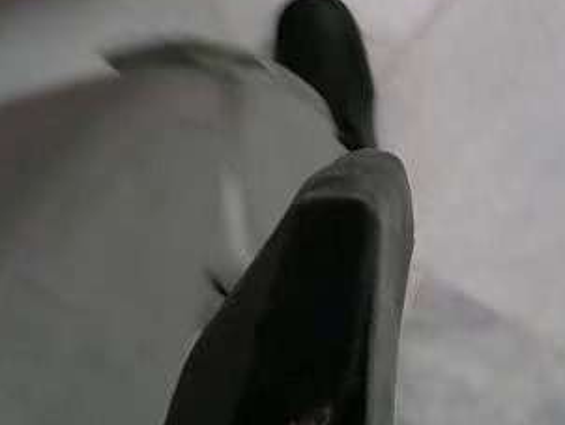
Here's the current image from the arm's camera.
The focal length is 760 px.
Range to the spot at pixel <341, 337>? ~62 mm.
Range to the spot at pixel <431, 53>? ~592 mm.
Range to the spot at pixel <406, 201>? ~97 mm.
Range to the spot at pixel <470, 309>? ~628 mm.
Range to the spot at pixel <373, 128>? ~603 mm.
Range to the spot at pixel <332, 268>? ~68 mm.
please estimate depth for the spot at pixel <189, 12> ~619 mm.
